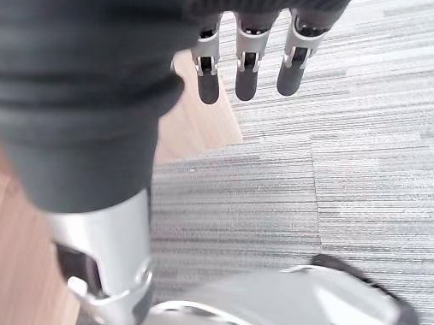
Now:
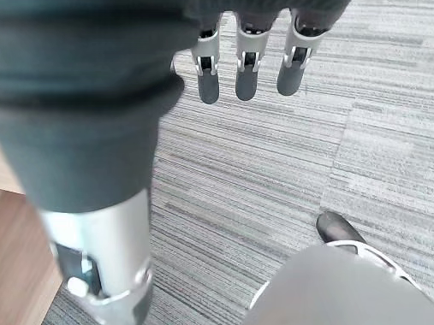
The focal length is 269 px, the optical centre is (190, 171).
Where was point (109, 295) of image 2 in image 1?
on the gripper
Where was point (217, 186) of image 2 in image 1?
[211, 254]
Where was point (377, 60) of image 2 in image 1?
[314, 97]
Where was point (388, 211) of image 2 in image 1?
[386, 229]
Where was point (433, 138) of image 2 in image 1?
[391, 148]
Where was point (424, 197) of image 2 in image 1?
[411, 205]
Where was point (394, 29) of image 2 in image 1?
[317, 70]
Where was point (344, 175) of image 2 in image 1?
[331, 206]
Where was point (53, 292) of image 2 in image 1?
out of view
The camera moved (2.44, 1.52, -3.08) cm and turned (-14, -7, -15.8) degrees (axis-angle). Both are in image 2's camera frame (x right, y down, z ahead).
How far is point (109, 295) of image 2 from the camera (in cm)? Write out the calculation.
In image 1: it moves with the camera, so can't triangulate
Depth by eye ≈ 7.7 cm
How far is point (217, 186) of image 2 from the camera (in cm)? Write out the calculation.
In image 1: (211, 254)
Lens distortion: small
Corrected for the turn = (211, 254) rotated by (14, 7, 15.8) degrees = (229, 194)
Parallax in x = 229 - 217 = 12 px
Pixels from centre = 229 - 190 = 39 px
Depth = (focal length × move right - pixels from centre × move ahead) / parallax = (269 × 2.44 - 39 × (-3.08)) / 12 = (656.36 - (-120.12)) / 12 = 776.48 / 12 = 64.7 cm
